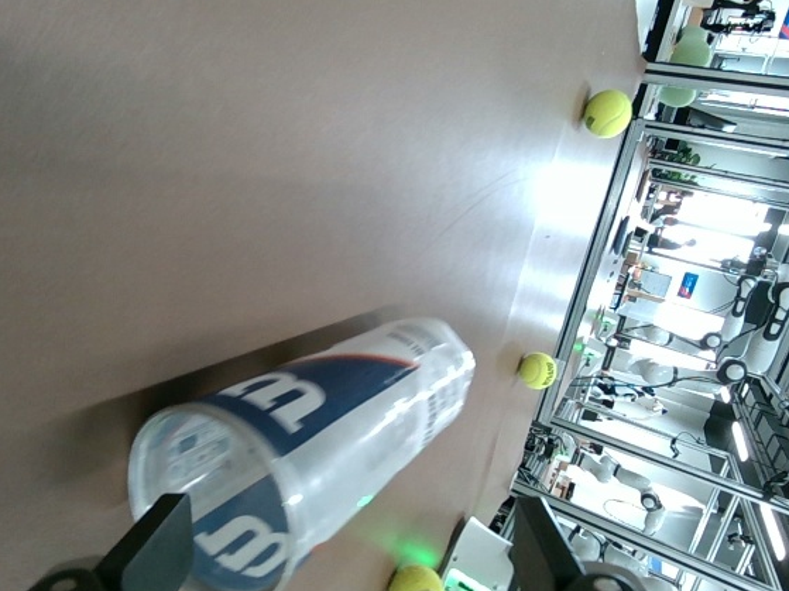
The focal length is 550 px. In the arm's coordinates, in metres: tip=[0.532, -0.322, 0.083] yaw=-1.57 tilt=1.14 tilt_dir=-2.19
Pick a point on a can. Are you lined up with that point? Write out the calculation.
Can: at (277, 456)
Where the gripper would land if lowered straight down: (162, 432)
Error right in the picture: about 0.010 m
Error up in the picture: about 0.001 m
Picture right, in the arm's axes = (cos(yaw), sin(yaw)) = (cos(-1.57), sin(-1.57)) = (0.001, -1.000)
Picture up, in the arm's axes = (-sin(yaw), cos(yaw)) = (1.000, 0.001)
Move = error right * picture right + error up * picture up = 0.010 * (0.001, -1.000) + 0.001 * (1.000, 0.001) = (0.001, -0.010) m
New position = tip + move = (0.532, -0.322) + (0.001, -0.010) = (0.533, -0.332) m
Distance to move = sqrt(0.001^2 + (-0.010)^2) = 0.010 m
Lined up (within 0.02 m)? 0.010 < 0.02, so yes
